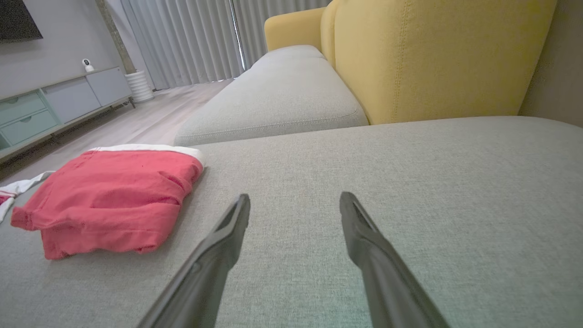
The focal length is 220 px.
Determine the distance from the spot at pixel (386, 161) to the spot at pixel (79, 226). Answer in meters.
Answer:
0.313 m.
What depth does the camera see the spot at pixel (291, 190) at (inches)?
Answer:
9.7 in.
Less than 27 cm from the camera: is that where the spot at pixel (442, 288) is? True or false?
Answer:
True.
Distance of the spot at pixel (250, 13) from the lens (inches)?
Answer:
120.5 in.
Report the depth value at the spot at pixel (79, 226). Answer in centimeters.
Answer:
18.5 cm.
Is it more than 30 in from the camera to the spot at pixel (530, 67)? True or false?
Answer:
False.
